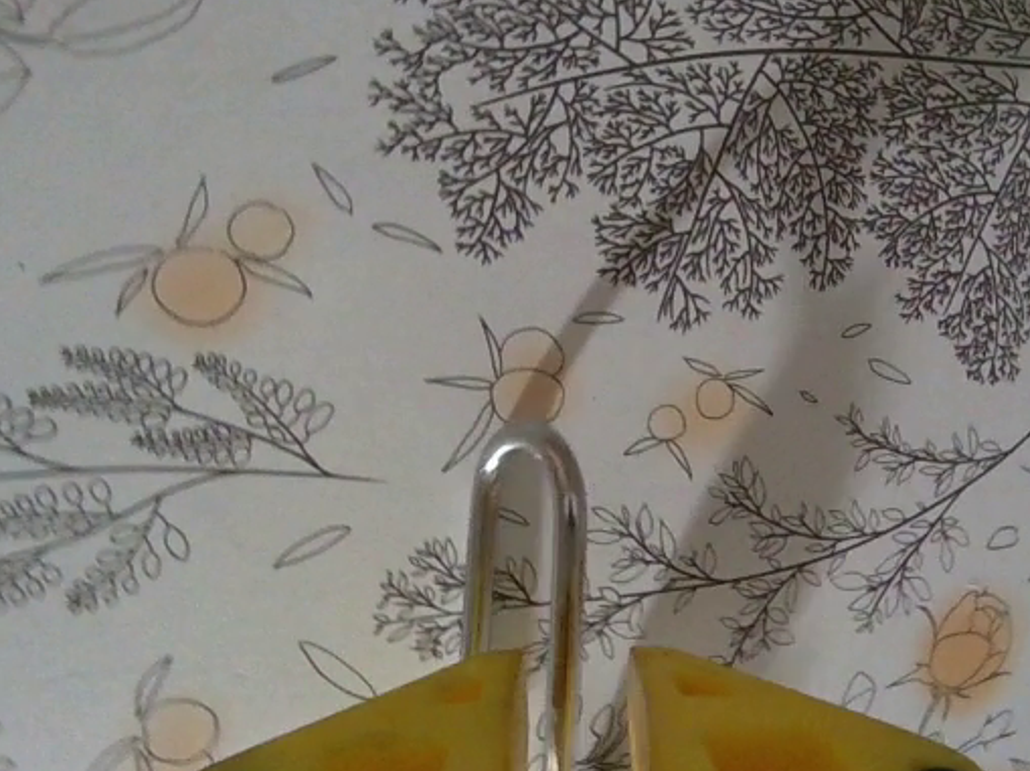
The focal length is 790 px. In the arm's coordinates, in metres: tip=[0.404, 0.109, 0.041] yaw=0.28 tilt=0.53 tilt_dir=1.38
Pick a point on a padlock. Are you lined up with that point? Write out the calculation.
Padlock: pixel (529, 571)
Where the gripper would land: (531, 630)
Offset right in the image ≈ 0.000 m
Offset up in the image ≈ 0.009 m
Image right, in the arm's axes = (cos(yaw), sin(yaw)) = (cos(0.28), sin(0.28)) = (0.961, 0.276)
Image up, in the arm's axes = (-sin(yaw), cos(yaw)) = (-0.276, 0.961)
Move = offset right × image right + offset up × image up = 0.000 × (0.961, 0.276) + 0.009 × (-0.276, 0.961) = (-0.002, 0.009) m
Target = tip + move = (0.404, 0.109) + (-0.002, 0.009) = (0.402, 0.118) m
Distance to move = √((-0.002)² + 0.009²) = 0.009 m
Lined up (within 0.02 m)? 0.009 < 0.02, so yes
